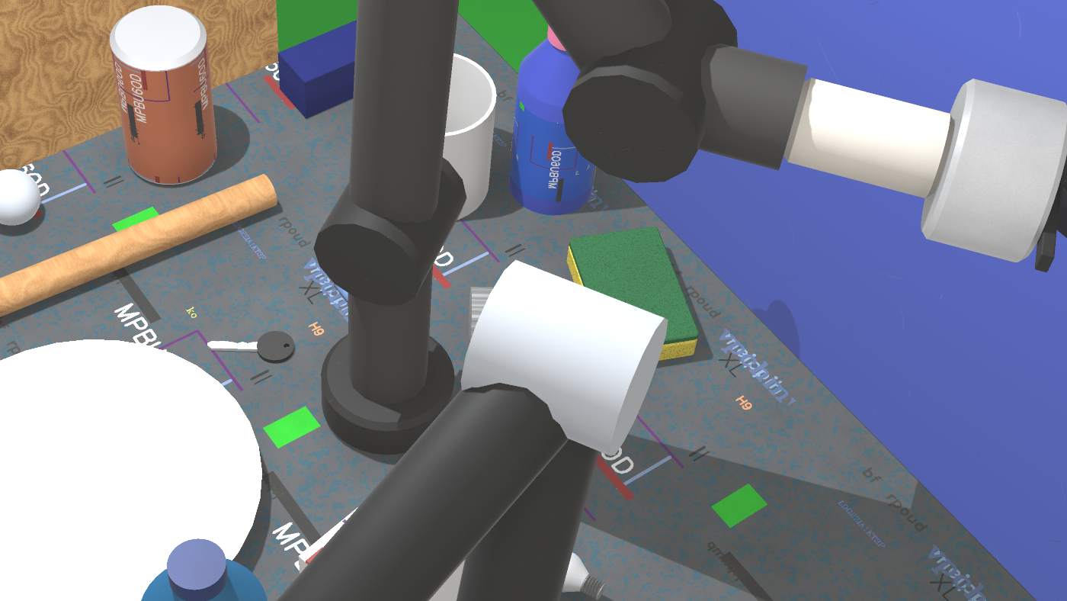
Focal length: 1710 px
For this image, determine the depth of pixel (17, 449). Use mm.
It's 1099 mm away.
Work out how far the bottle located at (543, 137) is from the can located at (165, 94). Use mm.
Somewhere around 264 mm.
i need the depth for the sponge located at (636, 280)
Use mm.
Its depth is about 1203 mm.
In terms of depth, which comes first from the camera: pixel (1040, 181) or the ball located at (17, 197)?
Pixel (1040, 181) is closest.
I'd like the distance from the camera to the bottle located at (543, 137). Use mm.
Roughly 1209 mm from the viewpoint.
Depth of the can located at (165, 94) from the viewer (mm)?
About 1182 mm from the camera.
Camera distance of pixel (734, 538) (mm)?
Close to 1104 mm.
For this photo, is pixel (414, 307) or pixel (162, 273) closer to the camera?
Pixel (414, 307) is nearer.
